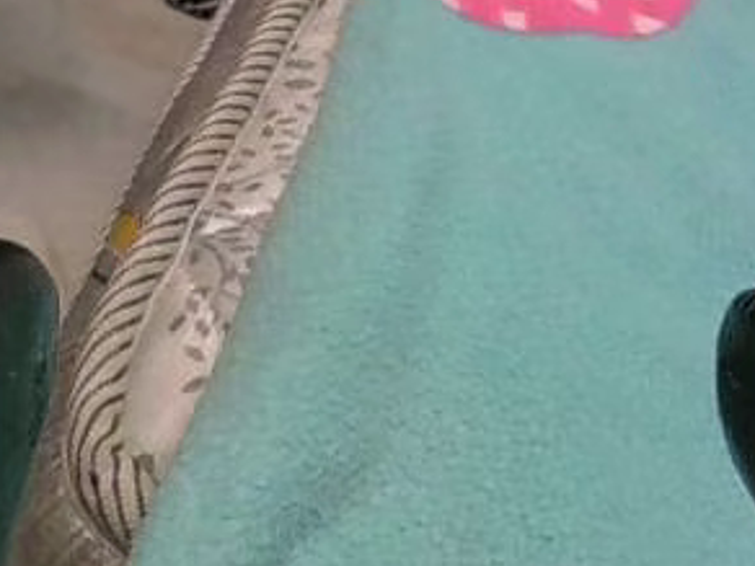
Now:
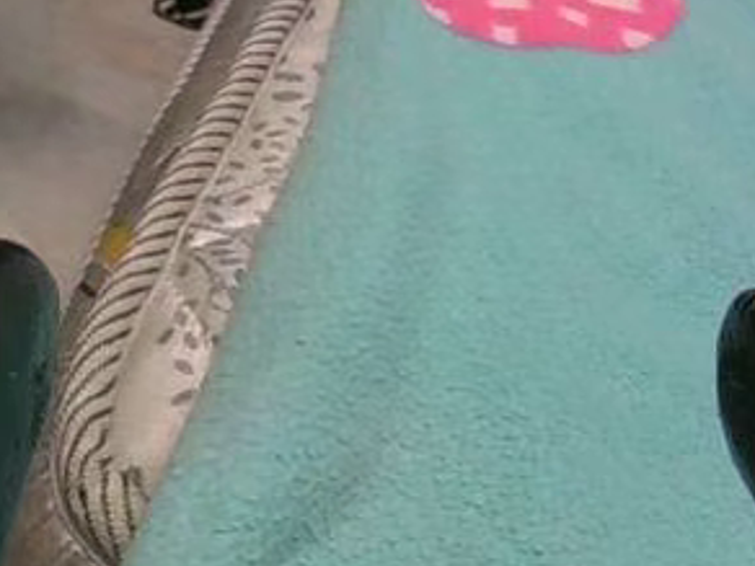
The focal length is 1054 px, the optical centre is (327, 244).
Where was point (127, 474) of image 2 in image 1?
[139, 460]
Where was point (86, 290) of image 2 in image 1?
[98, 277]
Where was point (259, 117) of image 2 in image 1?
[270, 105]
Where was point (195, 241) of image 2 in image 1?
[206, 228]
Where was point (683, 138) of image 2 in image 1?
[697, 125]
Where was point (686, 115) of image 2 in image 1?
[700, 102]
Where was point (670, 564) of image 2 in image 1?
[683, 552]
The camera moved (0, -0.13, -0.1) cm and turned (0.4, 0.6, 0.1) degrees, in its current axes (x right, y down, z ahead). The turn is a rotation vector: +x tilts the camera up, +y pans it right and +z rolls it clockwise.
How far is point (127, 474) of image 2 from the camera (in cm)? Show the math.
In image 1: (139, 460)
Lens distortion: small
With the camera's turn undone = (139, 460) rotated by (-0.4, -0.6, -0.1) degrees = (128, 468)
Disparity in y = 468 - 474 = -6 px, too small to triangulate
Depth: about 19.1 cm
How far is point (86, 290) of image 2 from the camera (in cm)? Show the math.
In image 1: (98, 277)
Lens distortion: small
With the camera's turn undone = (98, 277) rotated by (-0.4, -0.6, -0.1) degrees = (86, 285)
Disparity in y = 285 - 290 = -5 px, too small to triangulate
Depth: about 24.3 cm
